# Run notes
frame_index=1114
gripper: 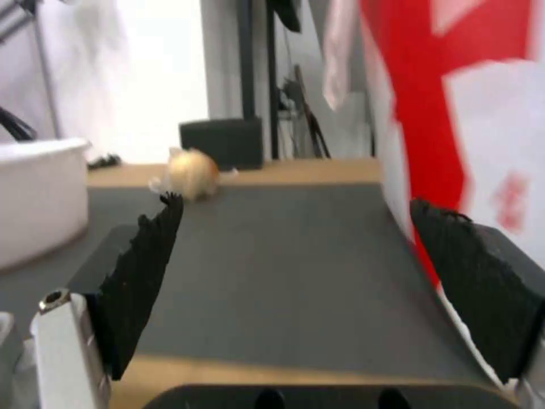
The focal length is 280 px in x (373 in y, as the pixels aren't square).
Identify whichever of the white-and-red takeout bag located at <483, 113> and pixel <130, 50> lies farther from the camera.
pixel <130, 50>

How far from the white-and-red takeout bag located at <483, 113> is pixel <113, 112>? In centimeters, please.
around 99.4 cm

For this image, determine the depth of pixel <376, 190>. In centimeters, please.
around 55.2 cm

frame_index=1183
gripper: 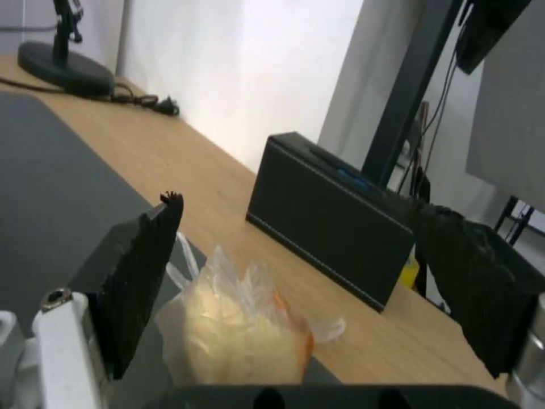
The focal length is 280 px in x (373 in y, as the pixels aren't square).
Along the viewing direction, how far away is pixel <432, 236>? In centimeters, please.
around 10.7 cm

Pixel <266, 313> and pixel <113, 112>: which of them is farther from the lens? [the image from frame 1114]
pixel <113, 112>

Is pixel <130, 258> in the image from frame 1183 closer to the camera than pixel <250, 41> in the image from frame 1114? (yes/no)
yes

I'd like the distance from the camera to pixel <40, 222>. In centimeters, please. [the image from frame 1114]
around 32.8 cm

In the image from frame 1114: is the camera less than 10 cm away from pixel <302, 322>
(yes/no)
no

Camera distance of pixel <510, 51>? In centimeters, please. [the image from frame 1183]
around 117.2 cm

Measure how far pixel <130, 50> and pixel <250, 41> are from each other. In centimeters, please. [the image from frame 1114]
around 36.8 cm

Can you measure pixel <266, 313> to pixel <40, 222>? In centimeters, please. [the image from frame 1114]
around 28.9 cm

